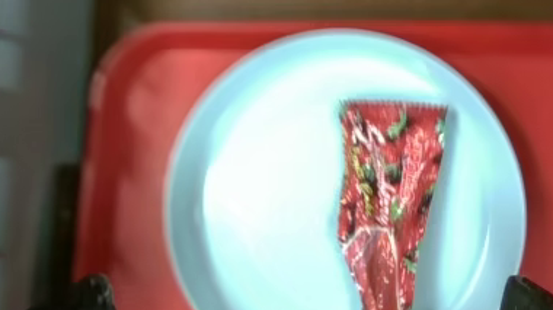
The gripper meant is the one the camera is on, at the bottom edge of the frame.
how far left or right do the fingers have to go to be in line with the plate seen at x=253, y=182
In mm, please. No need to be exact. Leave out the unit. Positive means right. -30
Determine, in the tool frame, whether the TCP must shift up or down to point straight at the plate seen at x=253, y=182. down
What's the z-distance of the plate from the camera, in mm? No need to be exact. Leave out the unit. 268
